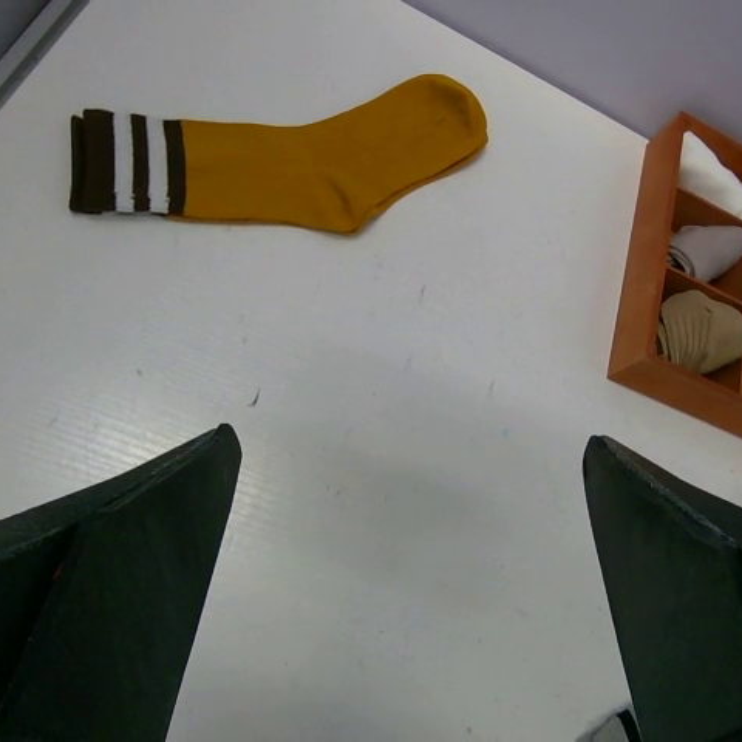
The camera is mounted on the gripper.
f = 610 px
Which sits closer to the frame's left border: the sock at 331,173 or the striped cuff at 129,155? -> the striped cuff
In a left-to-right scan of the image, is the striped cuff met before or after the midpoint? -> before
